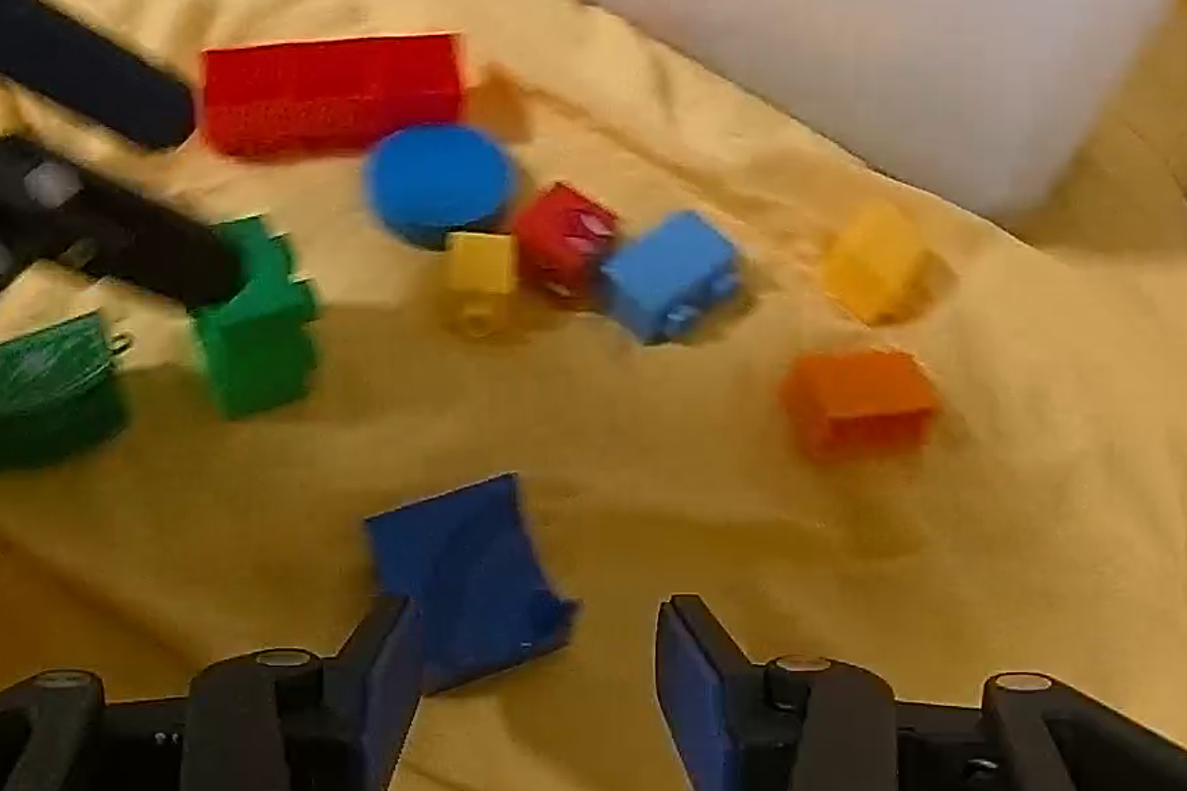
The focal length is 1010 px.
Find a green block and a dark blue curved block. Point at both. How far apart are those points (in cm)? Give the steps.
Green block: at (258, 327), depth ≈ 18.9 cm
Dark blue curved block: at (474, 577), depth ≈ 18.2 cm
Offset in the image plane ≈ 6.3 cm
Depth offset = 18.9 - 18.2 = 0.7 cm
Total distance = √(offset in the image plane² + depth offset²) = √(6.3² + 0.7²) = 6.3 cm
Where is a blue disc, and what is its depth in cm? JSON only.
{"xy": [440, 178], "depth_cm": 25.3}
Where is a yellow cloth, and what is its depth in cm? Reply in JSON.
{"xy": [1094, 502], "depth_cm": 22.7}
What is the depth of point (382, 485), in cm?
20.3
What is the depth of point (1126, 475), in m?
0.234
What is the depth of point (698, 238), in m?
0.245
